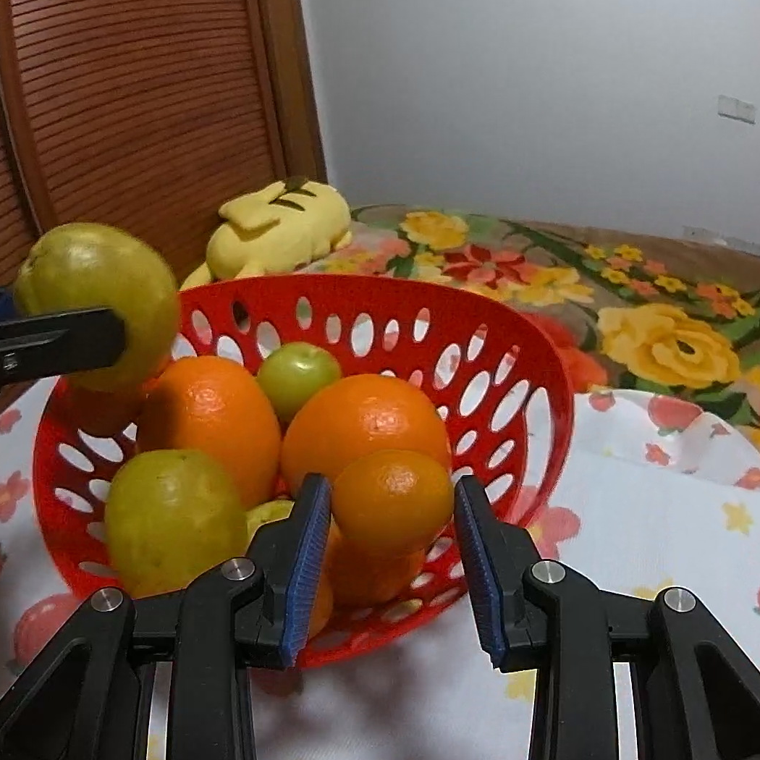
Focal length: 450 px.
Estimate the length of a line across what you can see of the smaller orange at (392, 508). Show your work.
Real span ≈ 2.9 cm
Edge pixels: (392, 450), (392, 556)
Apparent span = 556 - 450 = 106 px
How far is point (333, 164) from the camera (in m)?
2.183
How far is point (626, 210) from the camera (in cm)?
167.8
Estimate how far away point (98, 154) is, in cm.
66.7
